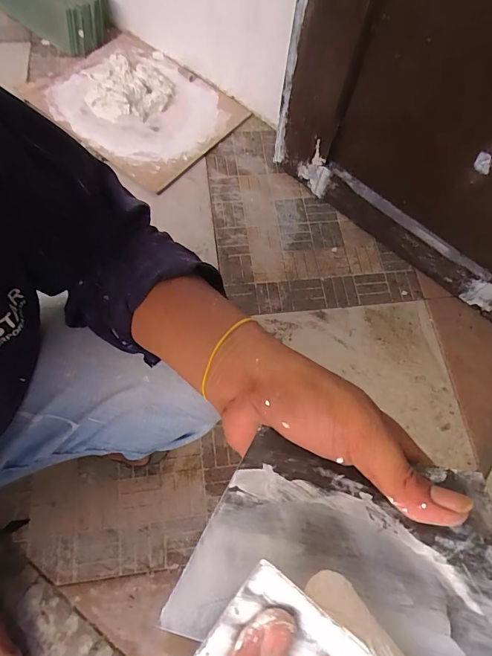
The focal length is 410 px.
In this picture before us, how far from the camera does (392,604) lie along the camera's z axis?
170 mm

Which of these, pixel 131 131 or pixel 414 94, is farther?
pixel 131 131

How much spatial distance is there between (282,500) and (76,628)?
57.5 centimetres

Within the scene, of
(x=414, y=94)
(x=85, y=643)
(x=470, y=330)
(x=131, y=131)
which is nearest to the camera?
(x=85, y=643)

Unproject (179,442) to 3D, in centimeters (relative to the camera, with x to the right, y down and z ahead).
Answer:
(-6.4, 10.9, 39.7)

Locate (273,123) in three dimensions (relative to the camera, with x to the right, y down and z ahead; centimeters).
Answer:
(6.1, -46.3, 93.7)

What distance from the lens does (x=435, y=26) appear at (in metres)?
0.534

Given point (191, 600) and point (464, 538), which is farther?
point (464, 538)

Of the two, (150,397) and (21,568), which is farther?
(21,568)

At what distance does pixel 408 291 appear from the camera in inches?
32.11

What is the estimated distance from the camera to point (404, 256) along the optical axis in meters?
0.838

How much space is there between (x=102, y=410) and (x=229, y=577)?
22.9cm

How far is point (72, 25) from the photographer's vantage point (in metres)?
0.994

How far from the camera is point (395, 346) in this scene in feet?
2.554

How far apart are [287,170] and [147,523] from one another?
73.2cm

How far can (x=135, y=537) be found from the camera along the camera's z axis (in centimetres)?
63.2

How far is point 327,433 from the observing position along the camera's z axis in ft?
0.655

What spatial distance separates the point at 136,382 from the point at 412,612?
25.5 centimetres

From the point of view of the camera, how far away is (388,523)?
0.639 feet

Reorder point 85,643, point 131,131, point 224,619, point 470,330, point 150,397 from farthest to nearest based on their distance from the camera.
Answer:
point 131,131, point 470,330, point 85,643, point 150,397, point 224,619

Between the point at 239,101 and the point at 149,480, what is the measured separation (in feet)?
2.755

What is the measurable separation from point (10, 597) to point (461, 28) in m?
0.987

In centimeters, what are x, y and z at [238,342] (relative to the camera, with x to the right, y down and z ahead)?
(-0.4, 0.9, 24.8)
